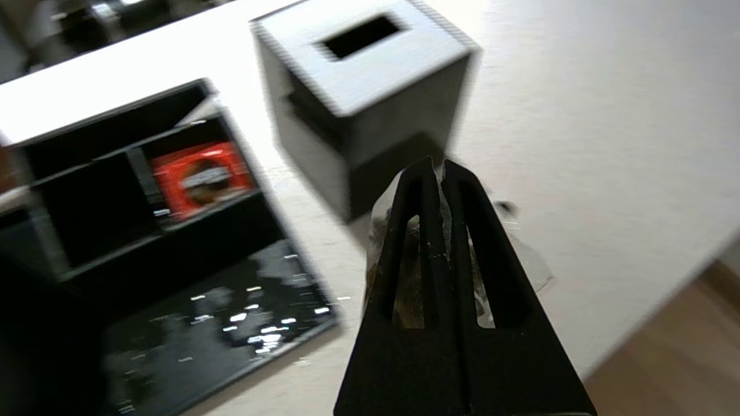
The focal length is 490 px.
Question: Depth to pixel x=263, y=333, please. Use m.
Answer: Pixel x=263, y=333 sits about 0.412 m away.

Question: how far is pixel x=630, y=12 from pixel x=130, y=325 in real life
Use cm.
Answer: Roughly 70.7 cm in a straight line.

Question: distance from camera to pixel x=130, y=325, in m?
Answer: 0.412 m.

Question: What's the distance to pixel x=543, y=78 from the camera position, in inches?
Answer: About 22.9 in.

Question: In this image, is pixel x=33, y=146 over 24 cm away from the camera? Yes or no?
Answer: yes

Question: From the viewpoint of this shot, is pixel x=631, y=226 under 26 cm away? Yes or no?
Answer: no

